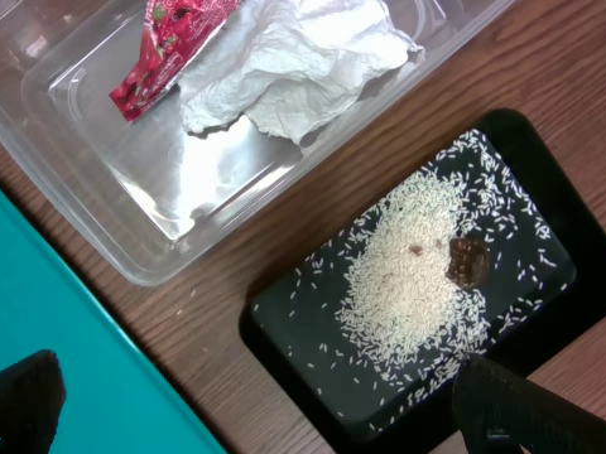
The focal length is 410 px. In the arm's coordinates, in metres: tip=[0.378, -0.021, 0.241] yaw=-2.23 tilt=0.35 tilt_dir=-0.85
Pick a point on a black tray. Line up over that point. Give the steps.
Black tray: pixel (592, 271)
Going straight down, the gripper lands at: (237, 241)
Gap right in the image ≈ 0.301 m
Gap up in the image ≈ -0.024 m
Image right, in the arm's axes = (cos(yaw), sin(yaw)) = (cos(-2.23), sin(-2.23)) = (-0.612, -0.790)
Image up, in the arm's axes = (-sin(yaw), cos(yaw)) = (0.790, -0.612)
Move = gap right * image right + gap up * image up = 0.301 * (-0.612, -0.790) + (-0.024) * (0.790, -0.612) = (-0.203, -0.223) m
Goal = tip + move = (0.378, -0.021) + (-0.203, -0.223) = (0.175, -0.244) m
Length of the move = sqrt((-0.203)^2 + (-0.223)^2) = 0.302 m
Already lined up (within 0.02 m)? 0.302 >= 0.02, so no
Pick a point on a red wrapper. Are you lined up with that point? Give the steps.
Red wrapper: pixel (182, 20)
Going straight down, the gripper lands at: (237, 241)
Gap right in the image ≈ -0.040 m
Gap up in the image ≈ 0.161 m
Image right, in the arm's axes = (cos(yaw), sin(yaw)) = (cos(-2.23), sin(-2.23)) = (-0.612, -0.790)
Image up, in the arm's axes = (-sin(yaw), cos(yaw)) = (0.790, -0.612)
Move = gap right * image right + gap up * image up = -0.040 * (-0.612, -0.790) + 0.161 * (0.790, -0.612) = (0.152, -0.067) m
Goal = tip + move = (0.378, -0.021) + (0.152, -0.067) = (0.530, -0.088) m
Length of the move = sqrt(0.152^2 + (-0.067)^2) = 0.166 m
Lined up (within 0.02 m)? 0.166 >= 0.02, so no
